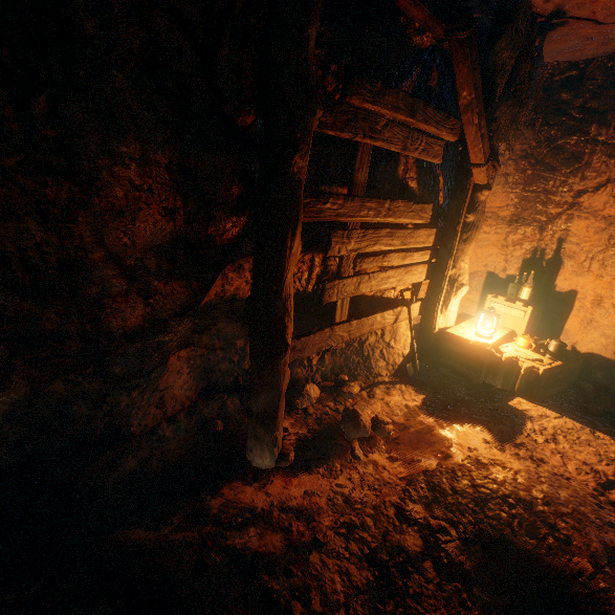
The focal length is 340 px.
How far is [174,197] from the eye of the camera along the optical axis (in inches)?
94.3

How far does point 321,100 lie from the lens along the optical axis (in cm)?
253

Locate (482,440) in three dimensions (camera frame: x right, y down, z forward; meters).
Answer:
(1.78, 1.35, 3.46)

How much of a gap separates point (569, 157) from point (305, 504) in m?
6.12

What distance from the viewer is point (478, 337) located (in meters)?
4.77

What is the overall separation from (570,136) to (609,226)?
1.51 m

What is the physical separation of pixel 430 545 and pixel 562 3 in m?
5.38

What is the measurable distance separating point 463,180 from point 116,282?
412cm

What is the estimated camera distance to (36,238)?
205 centimetres

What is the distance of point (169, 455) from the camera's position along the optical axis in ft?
10.2

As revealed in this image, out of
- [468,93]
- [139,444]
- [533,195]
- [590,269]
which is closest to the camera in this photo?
[139,444]

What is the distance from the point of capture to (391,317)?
435 centimetres

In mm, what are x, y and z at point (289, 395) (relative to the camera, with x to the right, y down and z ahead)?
(-210, 1029, 3949)

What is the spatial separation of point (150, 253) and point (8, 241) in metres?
0.79

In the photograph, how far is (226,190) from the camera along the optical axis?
2.52m

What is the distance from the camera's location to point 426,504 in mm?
2906

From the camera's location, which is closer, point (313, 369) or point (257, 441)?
point (257, 441)

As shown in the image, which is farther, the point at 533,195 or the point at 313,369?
the point at 533,195

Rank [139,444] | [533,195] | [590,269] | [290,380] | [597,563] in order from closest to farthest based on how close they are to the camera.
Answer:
[597,563], [139,444], [290,380], [590,269], [533,195]

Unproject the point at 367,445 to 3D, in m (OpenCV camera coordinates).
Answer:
(0.62, 1.43, 3.51)

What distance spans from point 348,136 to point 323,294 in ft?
4.68

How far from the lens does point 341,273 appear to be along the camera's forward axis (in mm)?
3466
